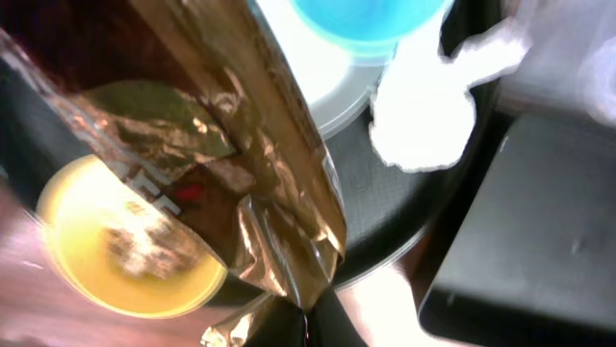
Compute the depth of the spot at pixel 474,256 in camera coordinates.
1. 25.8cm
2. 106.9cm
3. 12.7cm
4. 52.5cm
1
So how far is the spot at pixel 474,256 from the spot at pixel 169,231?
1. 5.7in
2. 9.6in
2
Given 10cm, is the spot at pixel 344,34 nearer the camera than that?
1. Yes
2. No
2
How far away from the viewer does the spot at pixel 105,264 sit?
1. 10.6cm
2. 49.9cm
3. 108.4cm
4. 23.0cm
4
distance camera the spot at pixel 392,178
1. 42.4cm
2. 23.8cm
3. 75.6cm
2
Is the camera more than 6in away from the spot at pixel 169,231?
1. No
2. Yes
2
